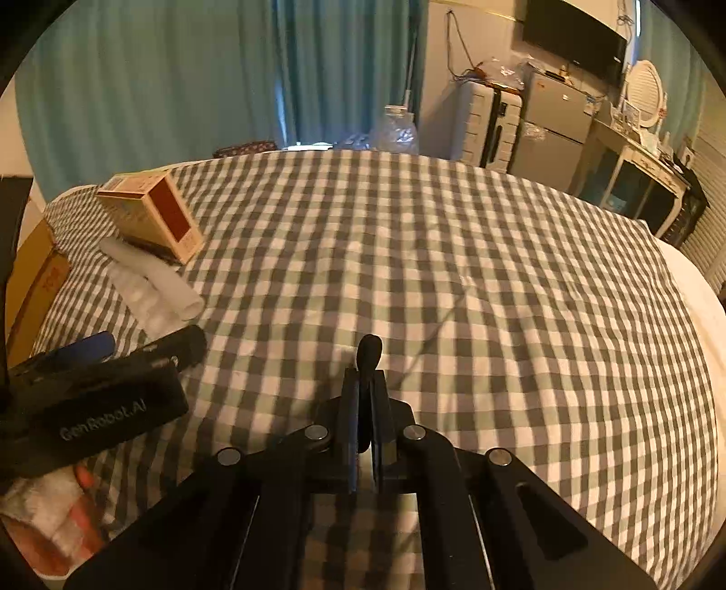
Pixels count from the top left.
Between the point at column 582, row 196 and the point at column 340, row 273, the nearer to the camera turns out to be the point at column 340, row 273.
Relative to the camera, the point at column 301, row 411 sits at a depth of 11.4 cm.
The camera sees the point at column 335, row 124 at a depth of 150.6 cm.
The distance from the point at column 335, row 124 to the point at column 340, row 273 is 175.3 cm.
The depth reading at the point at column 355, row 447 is 7.2 cm.
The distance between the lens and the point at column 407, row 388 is 12.0 cm.
